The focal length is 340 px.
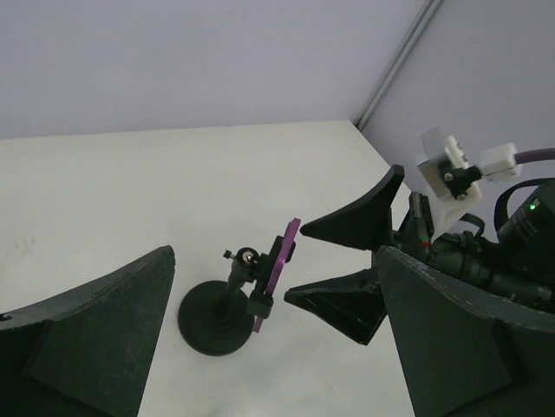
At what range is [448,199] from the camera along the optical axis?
0.24 m

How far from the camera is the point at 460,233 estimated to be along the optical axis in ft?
0.96

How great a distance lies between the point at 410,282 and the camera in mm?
112

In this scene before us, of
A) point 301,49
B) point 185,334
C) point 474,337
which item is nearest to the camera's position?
point 474,337

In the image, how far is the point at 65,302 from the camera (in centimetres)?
8.5

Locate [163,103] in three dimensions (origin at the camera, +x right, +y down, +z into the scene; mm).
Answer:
(-231, -219, 675)

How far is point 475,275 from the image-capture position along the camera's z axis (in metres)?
0.27

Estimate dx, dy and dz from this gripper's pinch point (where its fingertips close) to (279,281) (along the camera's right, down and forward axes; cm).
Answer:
(0.2, 9.8, 43.0)

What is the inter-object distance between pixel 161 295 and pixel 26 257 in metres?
0.45

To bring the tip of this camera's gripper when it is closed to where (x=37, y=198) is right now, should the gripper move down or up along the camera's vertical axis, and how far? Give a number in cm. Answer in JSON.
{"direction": "up", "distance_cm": 4.1}

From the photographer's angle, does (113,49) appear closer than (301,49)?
Yes

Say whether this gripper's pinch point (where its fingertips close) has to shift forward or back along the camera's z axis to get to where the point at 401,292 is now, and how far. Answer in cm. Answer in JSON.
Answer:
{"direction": "back", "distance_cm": 2.8}

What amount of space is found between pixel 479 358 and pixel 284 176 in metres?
0.69

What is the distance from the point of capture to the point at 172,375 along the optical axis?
435 millimetres

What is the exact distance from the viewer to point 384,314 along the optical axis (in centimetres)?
26.9

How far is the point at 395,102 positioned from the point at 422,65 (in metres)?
0.12

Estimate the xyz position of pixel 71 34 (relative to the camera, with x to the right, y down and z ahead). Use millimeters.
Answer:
(-313, -270, 506)

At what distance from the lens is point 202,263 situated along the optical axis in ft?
1.81

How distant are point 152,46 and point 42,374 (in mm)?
624

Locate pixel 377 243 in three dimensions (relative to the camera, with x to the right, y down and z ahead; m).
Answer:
(0.103, 0.031, 0.357)

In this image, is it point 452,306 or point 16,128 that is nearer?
point 452,306

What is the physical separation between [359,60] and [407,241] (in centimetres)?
71.2

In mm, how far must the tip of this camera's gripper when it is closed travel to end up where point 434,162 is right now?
145

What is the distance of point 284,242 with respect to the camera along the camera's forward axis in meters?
0.34

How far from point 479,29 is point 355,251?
558 mm

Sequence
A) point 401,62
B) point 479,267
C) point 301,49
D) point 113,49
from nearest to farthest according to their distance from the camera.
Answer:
point 479,267, point 113,49, point 301,49, point 401,62

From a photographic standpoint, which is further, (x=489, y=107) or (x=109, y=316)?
(x=489, y=107)
